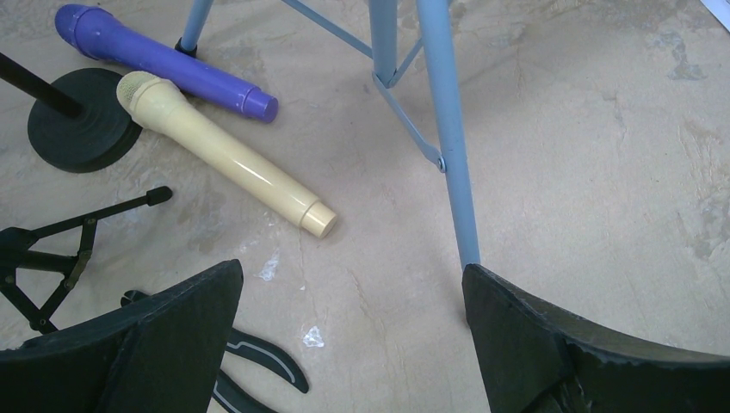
Q: If I add a logo on one half, which half keeps it off the purple microphone located at (89, 29), left or right? Format: JSON
A: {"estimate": "right"}
Q: Is nudging the purple microphone located at (89, 29) to the left in the camera frame the way to close the gap between it and the gripper? Format: JSON
A: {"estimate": "no"}
